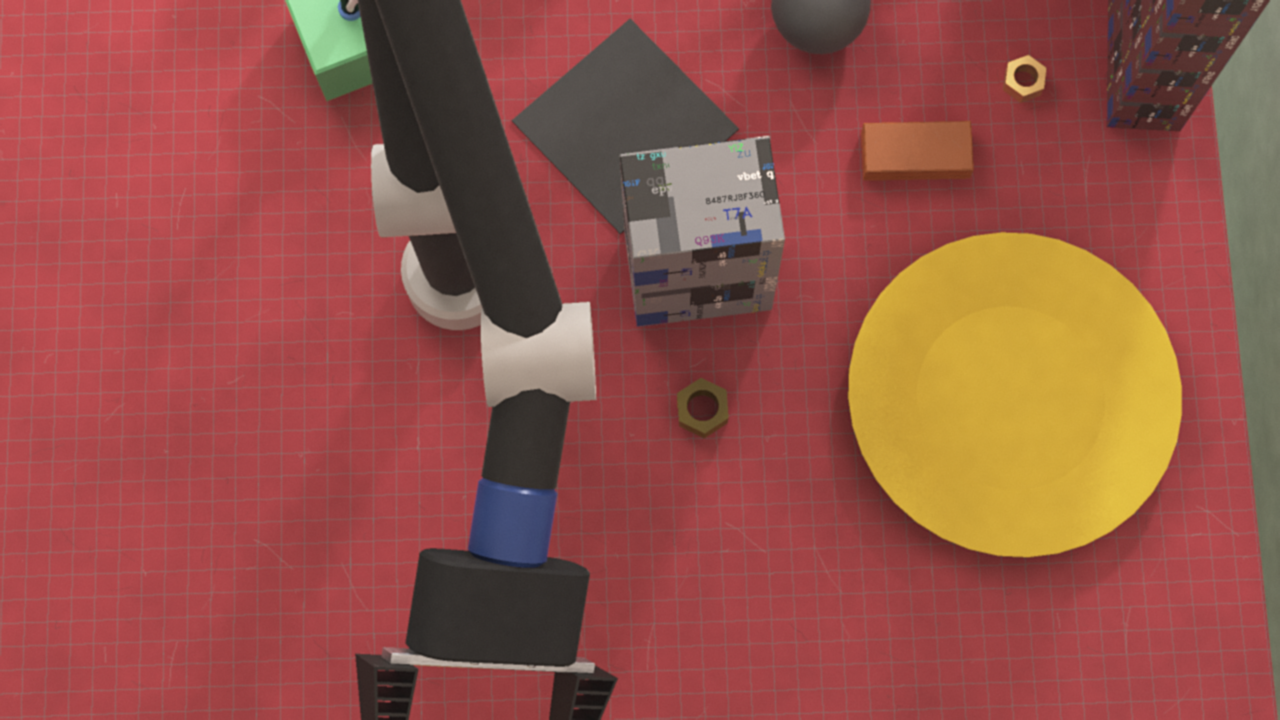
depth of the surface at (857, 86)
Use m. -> 1.45 m.
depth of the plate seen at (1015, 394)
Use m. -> 1.39 m.
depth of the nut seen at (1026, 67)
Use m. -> 1.44 m.
